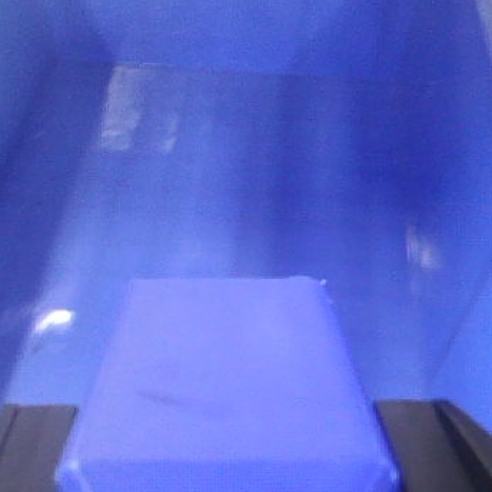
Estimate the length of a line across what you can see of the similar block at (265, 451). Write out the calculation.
Physical size ≈ 4.0 cm
Endpoints: (66, 451), (389, 451)
Size in the image = 389 - 66 = 323 px
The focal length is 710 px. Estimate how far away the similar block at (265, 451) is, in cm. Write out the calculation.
Depth = focal length × physical size / size in the image = 710 × 4.0 / 323 = 8.8 cm
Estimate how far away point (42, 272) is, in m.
0.477
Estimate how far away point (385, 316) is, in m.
0.458
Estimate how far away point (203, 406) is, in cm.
9.8
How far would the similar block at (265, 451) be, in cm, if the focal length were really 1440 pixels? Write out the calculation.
Depth = focal length × physical size / size in the image = 1440 × 4.0 / 323 = 17.8 cm
